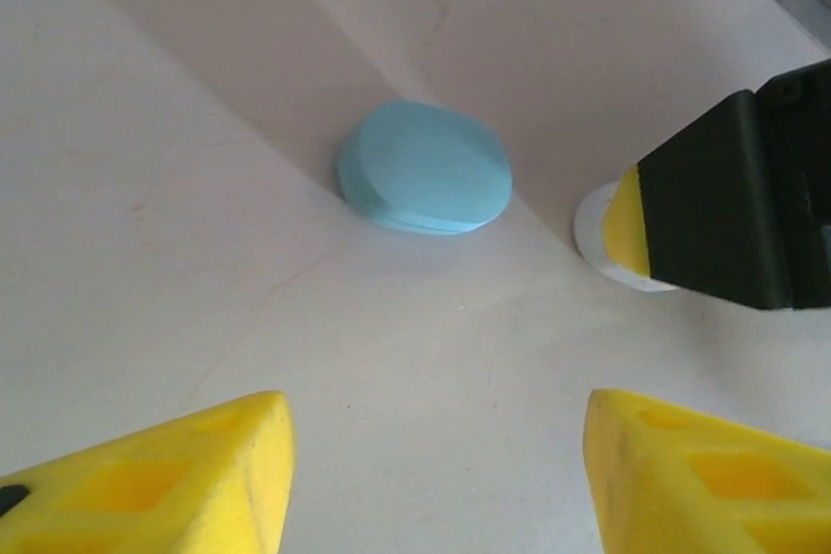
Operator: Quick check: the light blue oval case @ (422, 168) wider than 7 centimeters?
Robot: no
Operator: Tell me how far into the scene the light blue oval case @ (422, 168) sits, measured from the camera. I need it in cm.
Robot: roughly 18.7 centimeters
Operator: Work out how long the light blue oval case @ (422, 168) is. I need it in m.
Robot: roughly 0.060 meters
